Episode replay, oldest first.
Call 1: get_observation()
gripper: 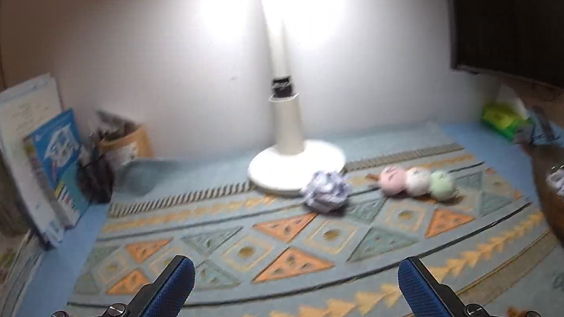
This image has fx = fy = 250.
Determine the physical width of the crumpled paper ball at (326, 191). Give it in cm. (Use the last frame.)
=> 5.8 centimeters
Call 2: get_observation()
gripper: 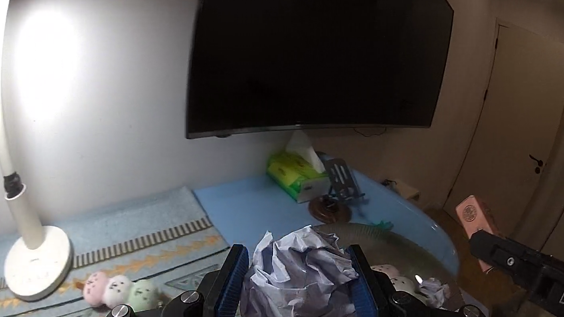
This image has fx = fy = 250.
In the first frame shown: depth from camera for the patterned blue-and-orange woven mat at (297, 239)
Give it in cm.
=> 27.9 centimeters
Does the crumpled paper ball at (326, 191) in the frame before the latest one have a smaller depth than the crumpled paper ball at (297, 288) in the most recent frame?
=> no
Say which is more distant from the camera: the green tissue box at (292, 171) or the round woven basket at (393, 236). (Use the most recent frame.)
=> the green tissue box
